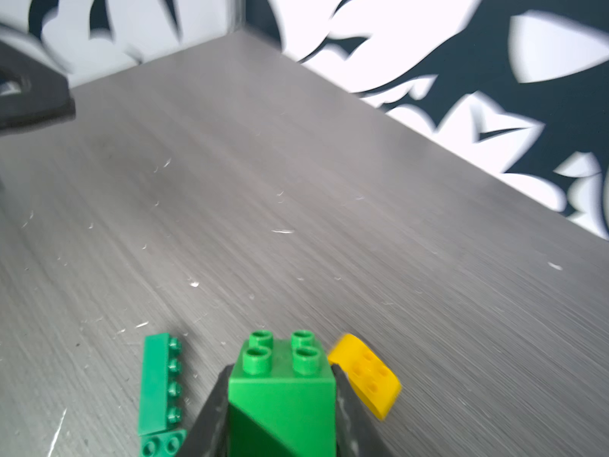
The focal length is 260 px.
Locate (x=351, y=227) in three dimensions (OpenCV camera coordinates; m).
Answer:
(0.059, 0.000, 0.335)

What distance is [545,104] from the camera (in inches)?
16.21

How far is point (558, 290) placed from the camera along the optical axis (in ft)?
1.105

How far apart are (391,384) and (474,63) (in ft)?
1.544

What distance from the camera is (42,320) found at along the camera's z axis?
0.218 meters

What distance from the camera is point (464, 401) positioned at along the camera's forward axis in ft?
0.805

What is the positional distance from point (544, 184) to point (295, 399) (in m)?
0.559

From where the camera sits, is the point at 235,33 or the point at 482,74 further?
the point at 235,33

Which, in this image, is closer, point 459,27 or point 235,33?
point 459,27

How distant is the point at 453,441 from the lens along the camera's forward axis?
0.741 feet

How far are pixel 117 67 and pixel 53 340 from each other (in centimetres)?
50.1

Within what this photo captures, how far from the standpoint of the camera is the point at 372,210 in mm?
357

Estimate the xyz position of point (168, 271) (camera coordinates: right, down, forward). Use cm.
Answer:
(-14.6, 4.3, 26.2)

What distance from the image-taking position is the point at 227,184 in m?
0.341

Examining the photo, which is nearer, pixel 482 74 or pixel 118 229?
pixel 118 229

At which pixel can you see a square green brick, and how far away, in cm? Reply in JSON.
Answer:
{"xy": [284, 399], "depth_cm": 7.5}

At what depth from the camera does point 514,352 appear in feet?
0.921

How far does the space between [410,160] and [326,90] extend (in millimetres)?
219
